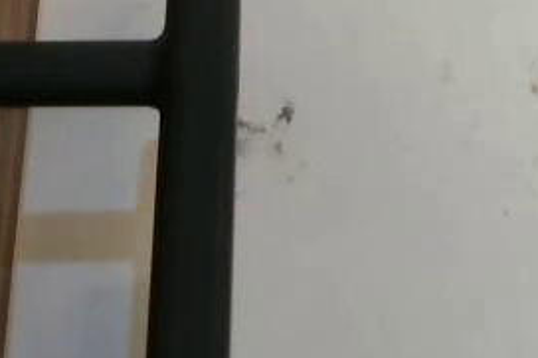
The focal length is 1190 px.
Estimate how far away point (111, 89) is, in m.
0.236
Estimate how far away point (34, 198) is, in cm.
30.0
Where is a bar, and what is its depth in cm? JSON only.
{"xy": [188, 289], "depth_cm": 20.8}
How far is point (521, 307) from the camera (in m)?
0.274
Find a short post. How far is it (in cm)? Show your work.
Location: (52, 72)
Opposite edges: (61, 42), (61, 105)
Size in pixels = 105 − 42 = 63 px
Real size ≈ 1.2 cm
Distance from the camera = focal length × real size / size in pixels = 1190 × 1.2 / 63 = 22.7 cm
